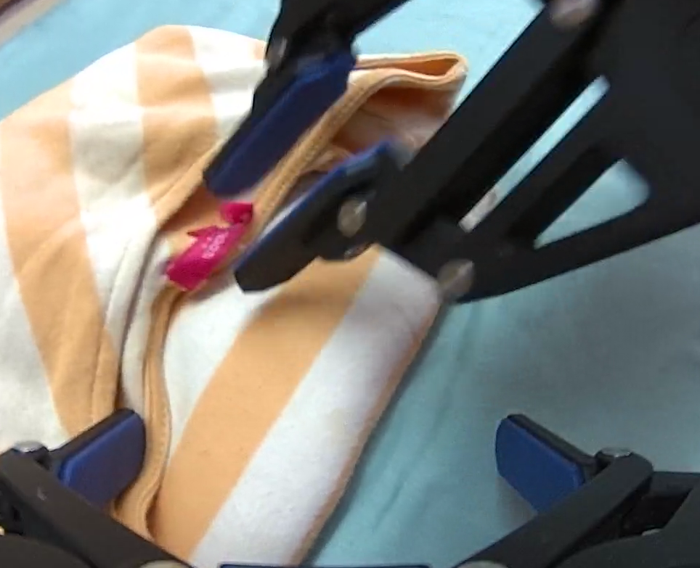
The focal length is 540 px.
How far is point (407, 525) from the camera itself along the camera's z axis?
6.19 inches

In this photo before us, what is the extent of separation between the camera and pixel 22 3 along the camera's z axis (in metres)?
0.290

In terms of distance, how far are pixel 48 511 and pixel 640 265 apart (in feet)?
0.766

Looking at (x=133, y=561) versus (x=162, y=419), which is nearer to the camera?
(x=133, y=561)

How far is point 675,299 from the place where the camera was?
21.0 centimetres

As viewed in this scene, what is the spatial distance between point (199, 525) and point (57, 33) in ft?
0.963

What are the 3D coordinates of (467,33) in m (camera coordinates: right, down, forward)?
(0.071, -0.148, 0.290)

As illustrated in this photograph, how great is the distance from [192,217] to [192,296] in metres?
0.029

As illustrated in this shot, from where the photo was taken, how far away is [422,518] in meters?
0.159

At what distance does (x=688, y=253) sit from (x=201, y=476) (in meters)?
0.231

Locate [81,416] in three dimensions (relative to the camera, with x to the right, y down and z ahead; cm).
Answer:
(-8.1, 4.0, 14.7)

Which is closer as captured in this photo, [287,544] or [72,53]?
[287,544]

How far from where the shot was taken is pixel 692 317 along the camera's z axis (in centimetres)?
20.6

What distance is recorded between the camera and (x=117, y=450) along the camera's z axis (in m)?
0.120

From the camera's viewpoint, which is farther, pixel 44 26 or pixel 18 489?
pixel 44 26

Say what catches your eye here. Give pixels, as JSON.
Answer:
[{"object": "striped shirt", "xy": [34, 269]}]

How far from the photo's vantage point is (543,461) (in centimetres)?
11.5

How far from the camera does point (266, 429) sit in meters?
0.149
